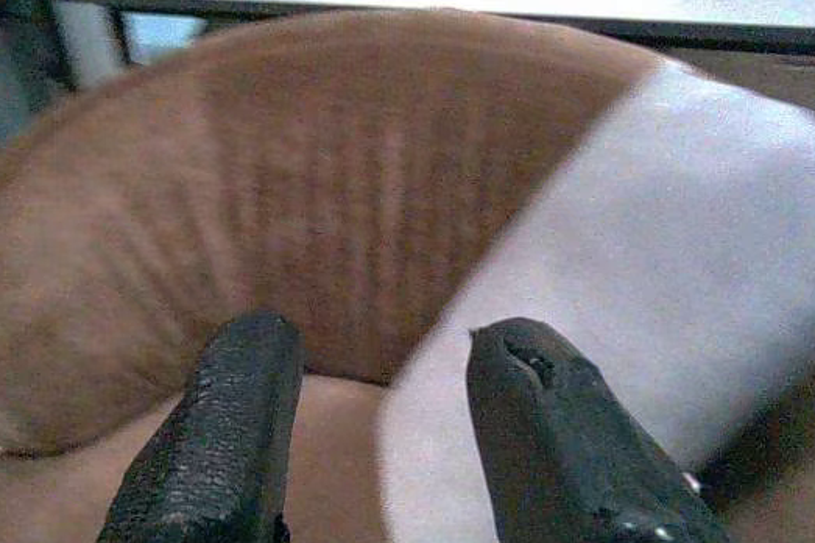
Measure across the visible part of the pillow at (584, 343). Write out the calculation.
Real size ≈ 20.2 cm
Edges: (495, 241), (694, 467)
Size in the image = √((694 - 495)² + (467 - 241)²) = 301 px
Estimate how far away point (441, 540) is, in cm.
44.0
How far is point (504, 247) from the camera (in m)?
0.474
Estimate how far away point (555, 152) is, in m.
0.555
